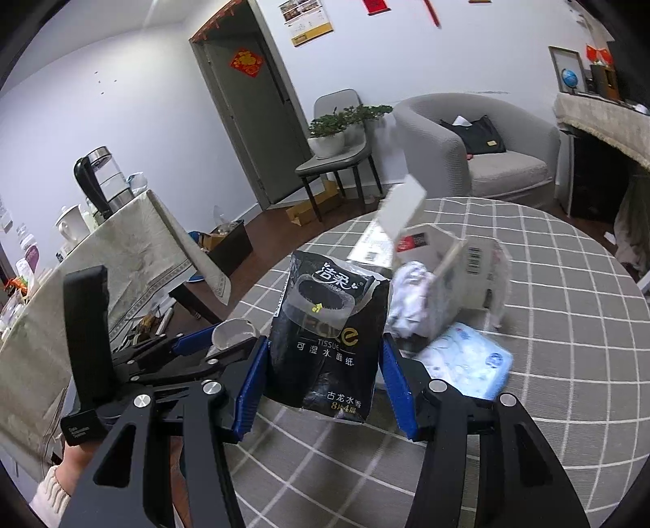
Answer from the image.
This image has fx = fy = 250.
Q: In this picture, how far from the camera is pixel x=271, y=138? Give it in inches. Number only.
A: 90.6
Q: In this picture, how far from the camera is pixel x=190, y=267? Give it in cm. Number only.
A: 64.9
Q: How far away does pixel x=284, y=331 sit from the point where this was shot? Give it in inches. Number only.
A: 4.3
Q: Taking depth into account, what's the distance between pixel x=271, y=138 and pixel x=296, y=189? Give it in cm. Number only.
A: 64.6
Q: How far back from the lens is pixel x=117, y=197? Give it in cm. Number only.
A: 48.5
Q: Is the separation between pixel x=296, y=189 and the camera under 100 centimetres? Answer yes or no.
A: No.
